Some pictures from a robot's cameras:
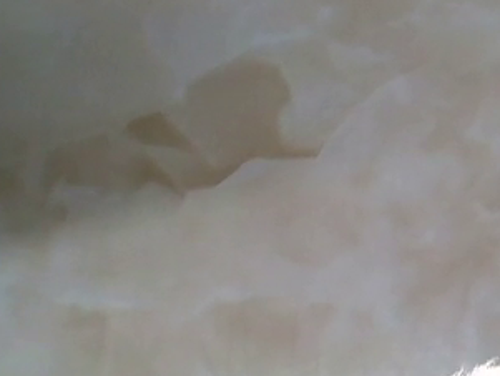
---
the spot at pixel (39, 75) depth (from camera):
6.0 in
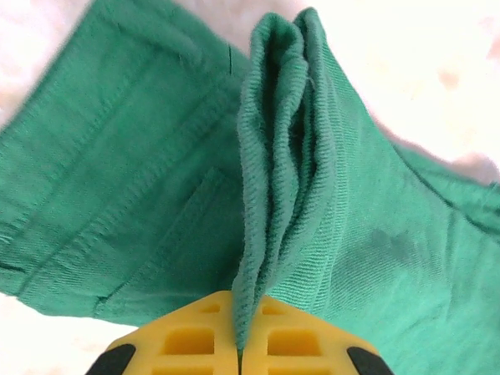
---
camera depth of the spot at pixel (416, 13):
10.6 in
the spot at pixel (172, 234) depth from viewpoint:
8.8 in
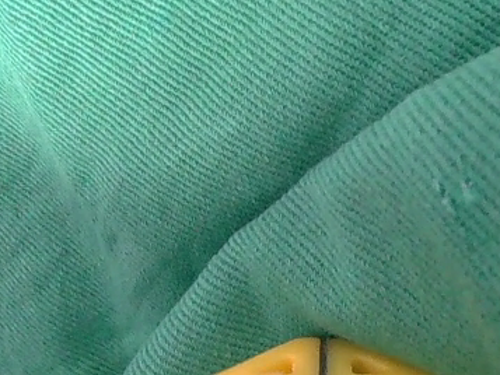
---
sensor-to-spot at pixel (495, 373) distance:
2.5 in
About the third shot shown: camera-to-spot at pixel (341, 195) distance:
2.9 in
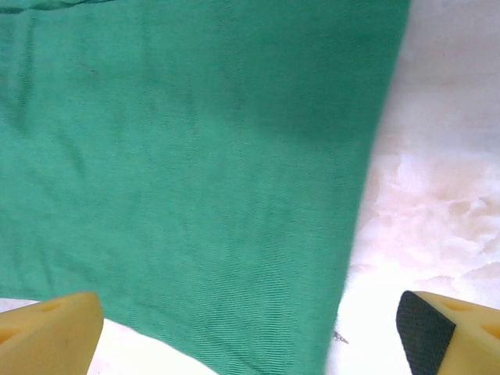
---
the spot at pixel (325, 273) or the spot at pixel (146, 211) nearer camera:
the spot at pixel (325, 273)
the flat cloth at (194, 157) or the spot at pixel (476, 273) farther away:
the flat cloth at (194, 157)
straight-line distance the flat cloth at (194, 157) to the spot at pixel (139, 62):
2.9 in
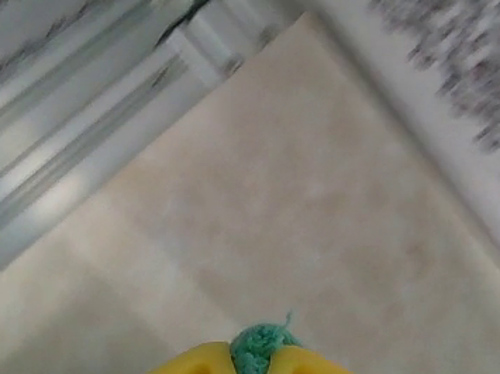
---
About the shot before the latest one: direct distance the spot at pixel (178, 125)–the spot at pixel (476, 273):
7.5 in
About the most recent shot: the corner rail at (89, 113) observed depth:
10.9 in
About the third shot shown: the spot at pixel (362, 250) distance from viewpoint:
2.9 in
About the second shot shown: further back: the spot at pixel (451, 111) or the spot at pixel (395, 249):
the spot at pixel (451, 111)
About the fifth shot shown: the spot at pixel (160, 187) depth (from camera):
10.5 in
